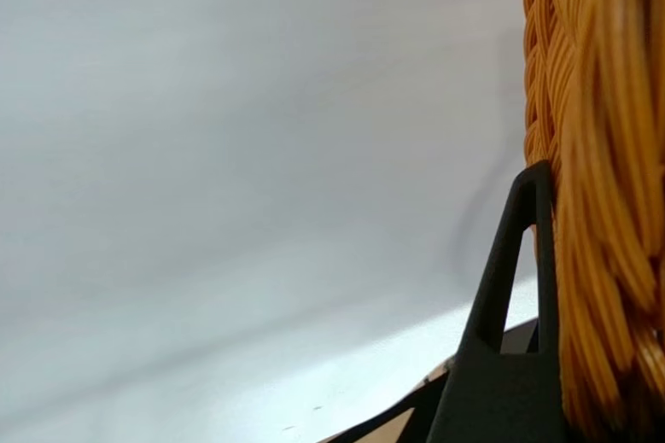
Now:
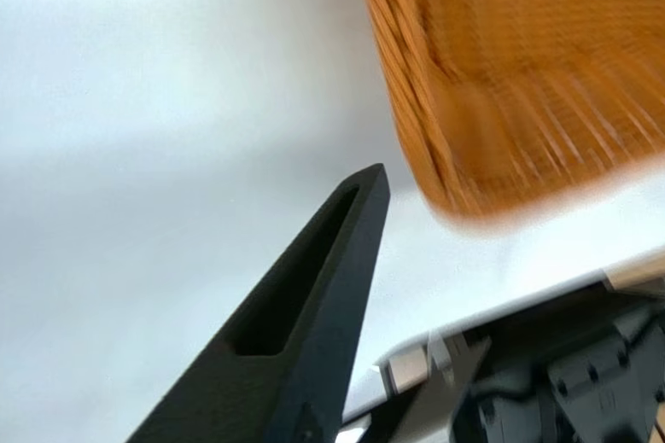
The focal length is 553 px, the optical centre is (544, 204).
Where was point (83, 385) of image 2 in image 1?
out of view
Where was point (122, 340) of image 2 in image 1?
[123, 396]
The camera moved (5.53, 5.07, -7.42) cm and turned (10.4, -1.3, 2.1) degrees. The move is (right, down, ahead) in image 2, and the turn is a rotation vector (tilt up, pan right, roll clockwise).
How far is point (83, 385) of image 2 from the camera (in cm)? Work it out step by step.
Match in image 1: out of view, so can't triangulate
Depth ≈ 27.3 cm
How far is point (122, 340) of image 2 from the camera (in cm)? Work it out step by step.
Match in image 1: (123, 396)
Lens distortion: small
With the camera's turn undone = (123, 396) rotated by (-10.4, 1.3, -2.1) degrees = (117, 530)
Parallax in y = 530 − 340 = 190 px
Pixels from centre = 530 − 204 = 326 px
Depth = (focal length × move down − pixels from centre × move ahead) / parallax = (553 × 5.07 − 326 × (-7.42)) / 190 = (2803.71 − (-2418.92)) / 190 = 5222.63 / 190 = 27.5 cm
